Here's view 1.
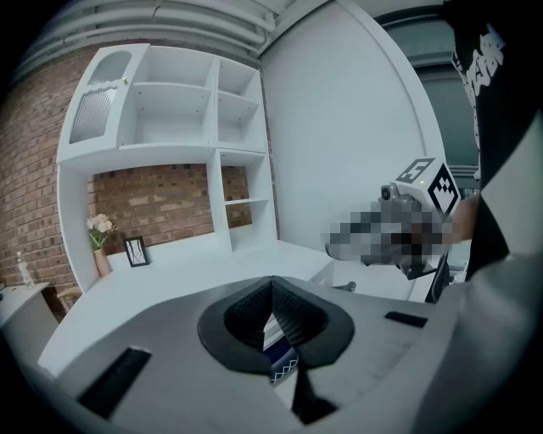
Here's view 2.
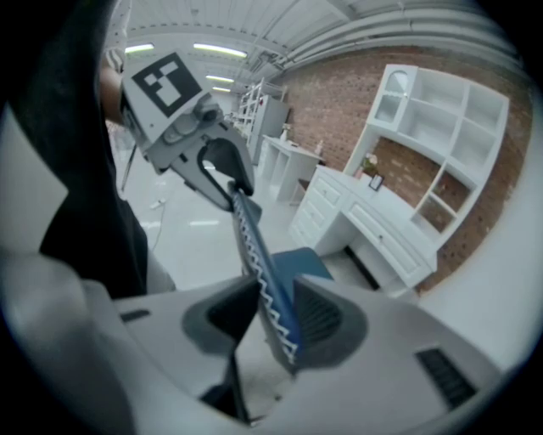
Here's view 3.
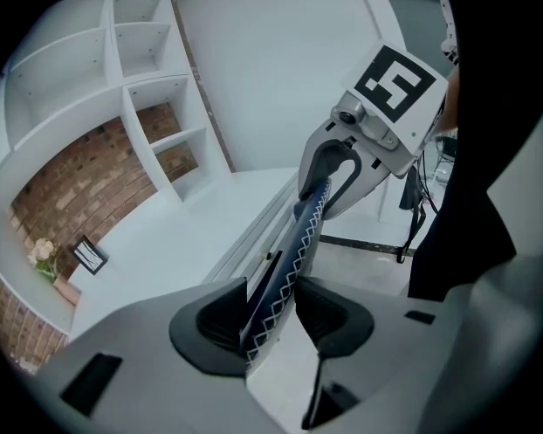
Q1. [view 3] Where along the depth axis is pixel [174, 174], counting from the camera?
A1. ~64.0 cm.

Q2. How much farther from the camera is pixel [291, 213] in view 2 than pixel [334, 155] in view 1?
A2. 101.3 cm.

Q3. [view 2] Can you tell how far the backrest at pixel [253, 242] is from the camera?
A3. ~12.2 cm.

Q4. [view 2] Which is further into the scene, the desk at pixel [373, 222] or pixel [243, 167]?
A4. The desk at pixel [373, 222].

